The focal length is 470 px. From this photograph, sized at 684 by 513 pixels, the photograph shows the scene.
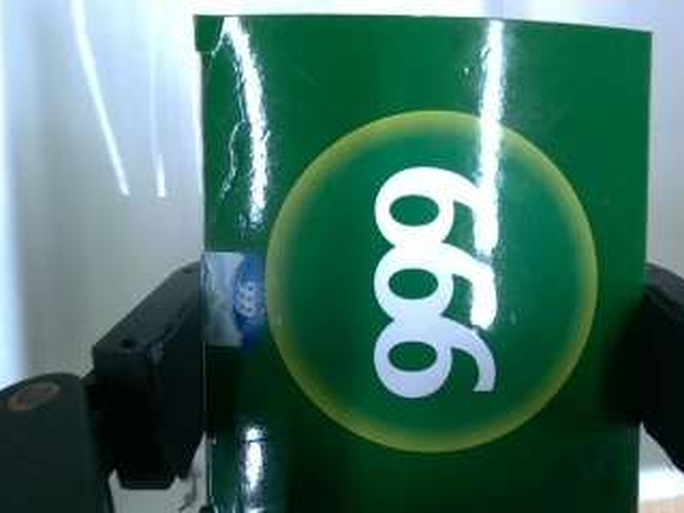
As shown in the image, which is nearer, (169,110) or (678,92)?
(169,110)

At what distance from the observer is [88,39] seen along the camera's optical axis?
21.0 cm

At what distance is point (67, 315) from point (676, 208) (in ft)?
1.01

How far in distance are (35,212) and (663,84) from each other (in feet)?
1.03

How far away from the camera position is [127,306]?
21.5cm

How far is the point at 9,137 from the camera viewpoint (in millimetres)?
209

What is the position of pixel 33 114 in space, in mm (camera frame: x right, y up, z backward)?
(-132, 61, -209)

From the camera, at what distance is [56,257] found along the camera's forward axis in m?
0.21

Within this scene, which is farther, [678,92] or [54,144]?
[678,92]

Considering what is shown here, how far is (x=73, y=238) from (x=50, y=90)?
64 millimetres

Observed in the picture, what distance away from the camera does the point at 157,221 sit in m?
0.21

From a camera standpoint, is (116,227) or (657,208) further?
(657,208)

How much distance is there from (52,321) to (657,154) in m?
0.31

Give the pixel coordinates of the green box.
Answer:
(417, 298)

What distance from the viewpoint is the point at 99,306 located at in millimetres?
214

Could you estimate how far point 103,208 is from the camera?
21.3 cm

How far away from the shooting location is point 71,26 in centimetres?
20.9

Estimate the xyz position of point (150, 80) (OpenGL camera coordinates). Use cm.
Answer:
(-8.4, 7.8, -21.3)
